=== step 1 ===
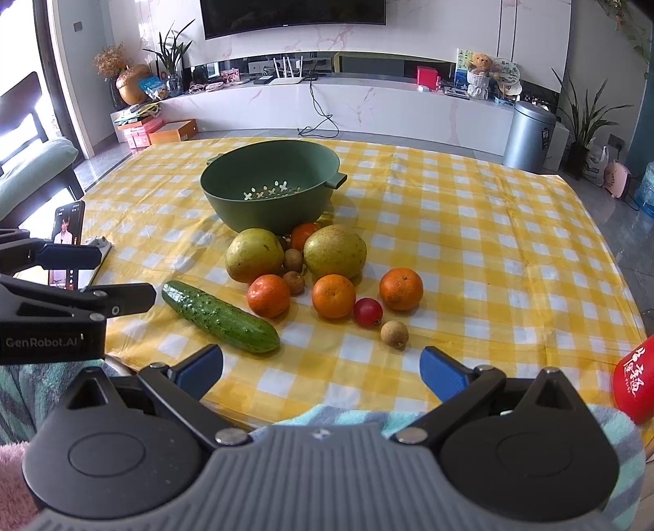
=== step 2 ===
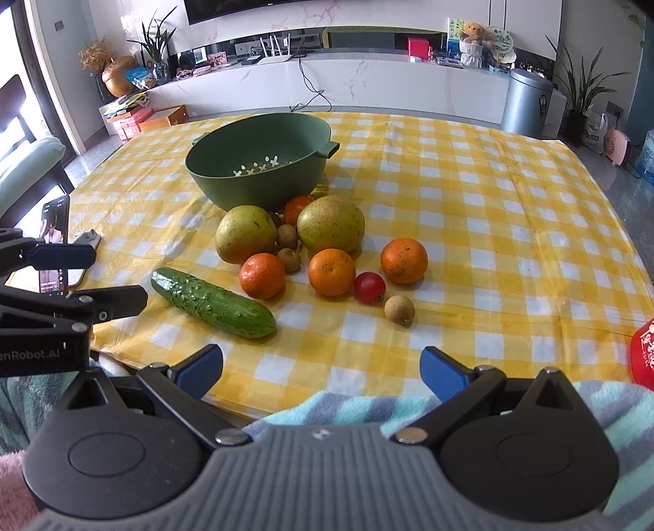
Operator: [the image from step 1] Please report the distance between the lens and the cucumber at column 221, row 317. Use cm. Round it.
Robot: 28
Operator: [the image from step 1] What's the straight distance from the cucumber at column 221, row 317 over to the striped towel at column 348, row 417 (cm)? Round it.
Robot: 15
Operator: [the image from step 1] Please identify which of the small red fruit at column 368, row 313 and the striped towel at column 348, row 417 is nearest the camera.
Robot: striped towel
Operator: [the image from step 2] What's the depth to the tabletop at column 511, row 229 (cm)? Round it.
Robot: 34
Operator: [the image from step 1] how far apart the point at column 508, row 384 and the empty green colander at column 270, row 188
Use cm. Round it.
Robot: 48
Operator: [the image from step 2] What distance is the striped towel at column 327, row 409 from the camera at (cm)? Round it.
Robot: 20
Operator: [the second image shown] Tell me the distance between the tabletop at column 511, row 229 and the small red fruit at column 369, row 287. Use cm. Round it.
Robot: 22
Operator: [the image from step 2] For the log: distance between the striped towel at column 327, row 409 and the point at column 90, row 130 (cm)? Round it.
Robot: 307
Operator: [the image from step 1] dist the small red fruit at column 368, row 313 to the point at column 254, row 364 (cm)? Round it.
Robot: 12
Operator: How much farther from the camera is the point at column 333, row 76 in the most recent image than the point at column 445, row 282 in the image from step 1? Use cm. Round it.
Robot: 113
